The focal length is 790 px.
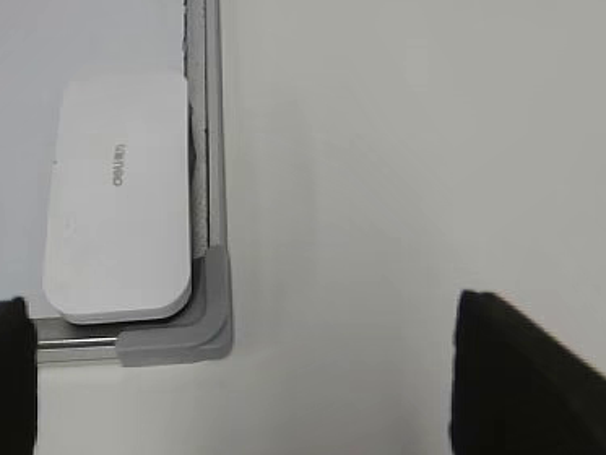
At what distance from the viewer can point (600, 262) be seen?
1.210 feet

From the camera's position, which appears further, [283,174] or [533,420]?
[283,174]

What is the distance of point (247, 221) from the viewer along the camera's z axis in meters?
0.378

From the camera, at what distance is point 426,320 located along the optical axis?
1.157 ft

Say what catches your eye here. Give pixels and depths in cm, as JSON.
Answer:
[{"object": "eraser", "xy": [121, 194], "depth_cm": 34.7}]

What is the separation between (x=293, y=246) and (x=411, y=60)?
0.133 metres

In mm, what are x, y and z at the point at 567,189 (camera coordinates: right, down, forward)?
(125, -19, 390)

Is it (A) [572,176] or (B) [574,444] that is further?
(A) [572,176]

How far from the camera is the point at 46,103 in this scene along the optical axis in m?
0.408

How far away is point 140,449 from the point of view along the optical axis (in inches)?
12.68

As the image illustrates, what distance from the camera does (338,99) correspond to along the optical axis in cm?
41.8

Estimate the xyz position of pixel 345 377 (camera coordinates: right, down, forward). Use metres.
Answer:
(0.017, 0.062, 0.339)

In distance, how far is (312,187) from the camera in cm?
38.8

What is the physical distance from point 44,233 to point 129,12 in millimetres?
150

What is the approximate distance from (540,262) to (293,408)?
13.0 cm

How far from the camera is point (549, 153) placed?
15.79 inches

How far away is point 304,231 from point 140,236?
0.080 meters

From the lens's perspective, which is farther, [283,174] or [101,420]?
[283,174]
